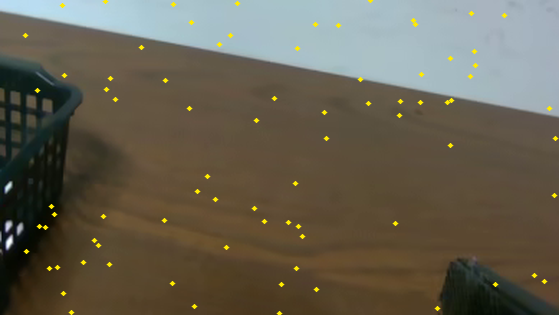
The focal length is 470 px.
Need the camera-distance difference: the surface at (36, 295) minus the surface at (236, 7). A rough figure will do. -303 millimeters
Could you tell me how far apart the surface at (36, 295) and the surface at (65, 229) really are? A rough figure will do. 55 millimeters
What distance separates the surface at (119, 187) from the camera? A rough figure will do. 355 millimeters
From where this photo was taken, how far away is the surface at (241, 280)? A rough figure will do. 314 millimeters
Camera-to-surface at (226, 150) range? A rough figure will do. 429 millimeters
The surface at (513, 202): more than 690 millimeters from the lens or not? no
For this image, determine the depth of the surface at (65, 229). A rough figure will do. 310 millimeters
